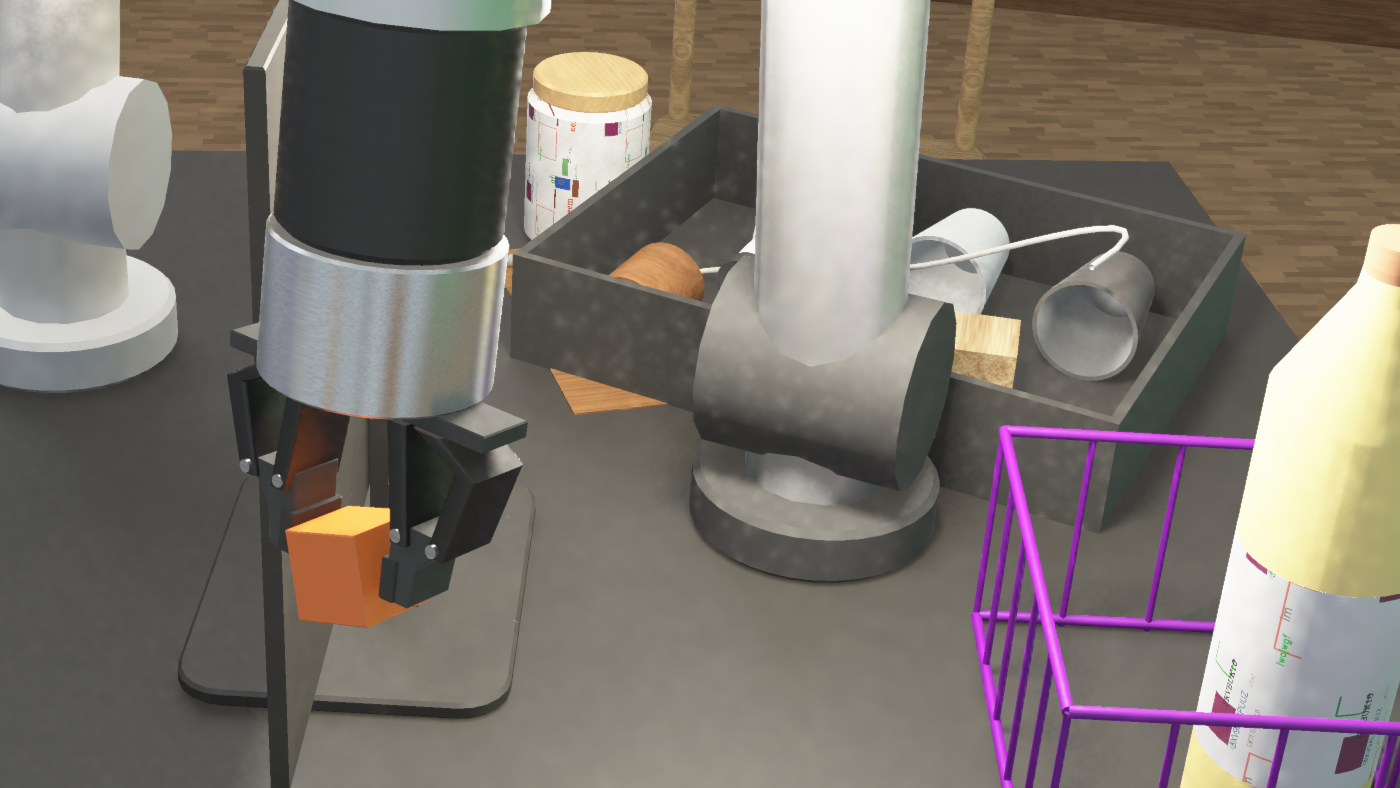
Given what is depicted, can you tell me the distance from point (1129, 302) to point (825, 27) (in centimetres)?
43.4

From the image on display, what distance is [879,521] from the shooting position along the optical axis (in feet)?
4.116

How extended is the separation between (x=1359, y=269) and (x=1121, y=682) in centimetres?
276.2

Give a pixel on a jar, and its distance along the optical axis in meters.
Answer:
(581, 131), 1.539 meters

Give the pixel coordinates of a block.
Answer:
(342, 567)

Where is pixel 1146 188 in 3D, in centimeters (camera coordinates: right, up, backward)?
(35.1, 16.2, -176.8)

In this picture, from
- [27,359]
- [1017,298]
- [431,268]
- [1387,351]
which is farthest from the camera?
[1017,298]

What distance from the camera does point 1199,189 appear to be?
403.7 centimetres

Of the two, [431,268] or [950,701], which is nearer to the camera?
[431,268]

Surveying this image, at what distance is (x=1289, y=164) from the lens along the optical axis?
4.164 metres

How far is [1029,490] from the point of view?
4.369 feet

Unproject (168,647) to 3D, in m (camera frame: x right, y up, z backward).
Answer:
(-0.277, -0.132, -1.170)

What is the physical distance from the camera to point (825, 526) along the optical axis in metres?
1.247

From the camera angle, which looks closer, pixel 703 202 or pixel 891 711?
pixel 891 711

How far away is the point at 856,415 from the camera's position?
3.980ft

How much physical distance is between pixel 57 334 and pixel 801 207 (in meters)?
0.501

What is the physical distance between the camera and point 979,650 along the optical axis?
1.204 meters

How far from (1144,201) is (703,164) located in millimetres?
355

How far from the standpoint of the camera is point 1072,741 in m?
1.150
